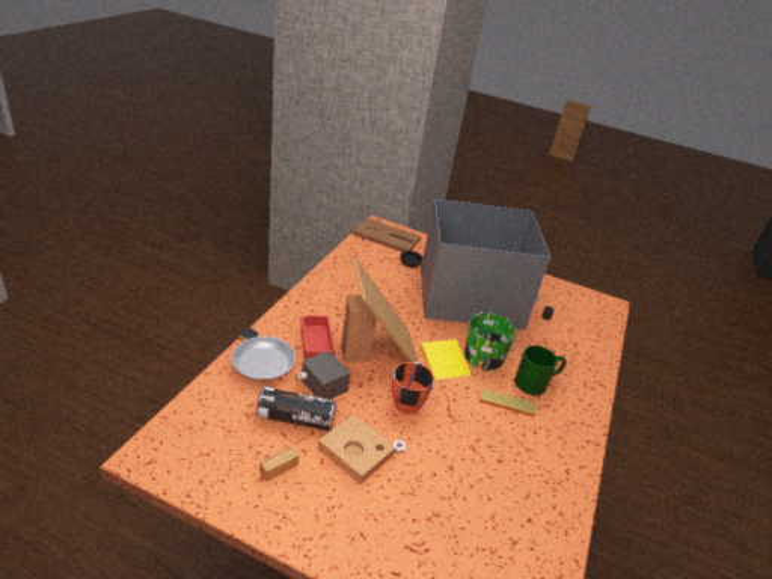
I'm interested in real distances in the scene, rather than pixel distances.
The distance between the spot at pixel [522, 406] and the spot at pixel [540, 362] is 11.5 cm.
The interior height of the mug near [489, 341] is 7.9 cm.
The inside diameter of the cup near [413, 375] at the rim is 7.0 cm.
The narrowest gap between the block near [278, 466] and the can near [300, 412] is 5.4 cm.
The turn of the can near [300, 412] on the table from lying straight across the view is 8°.
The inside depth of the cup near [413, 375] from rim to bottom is 7.1 cm.
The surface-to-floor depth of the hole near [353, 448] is 1.2 cm.
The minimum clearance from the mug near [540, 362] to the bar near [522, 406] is 2.8 cm.
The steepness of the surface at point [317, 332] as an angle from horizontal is 3°.
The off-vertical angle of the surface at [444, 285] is 0°.
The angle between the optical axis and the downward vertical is 55°.
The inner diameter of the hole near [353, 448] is 3.4 cm.
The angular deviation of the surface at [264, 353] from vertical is 88°.
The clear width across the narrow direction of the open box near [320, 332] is 4.9 cm.
